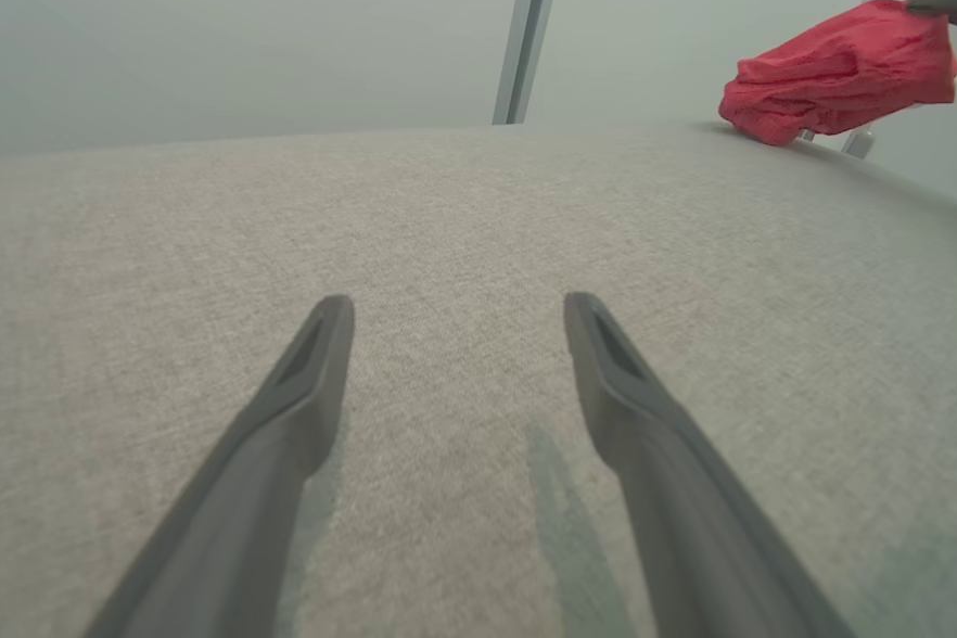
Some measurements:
width across the red garment at (870,64): 79 mm
